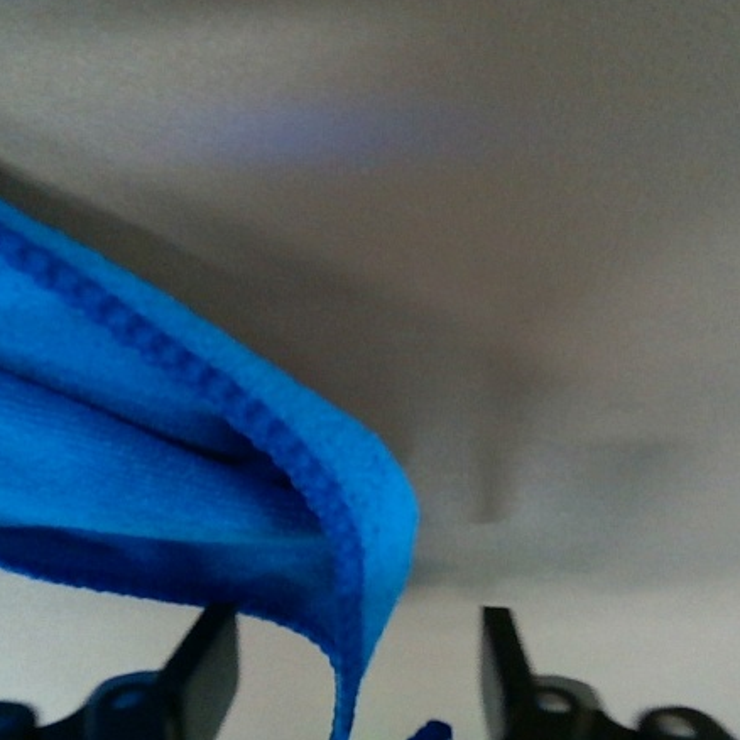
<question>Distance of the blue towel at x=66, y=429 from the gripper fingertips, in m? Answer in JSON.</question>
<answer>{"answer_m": 0.089}</answer>
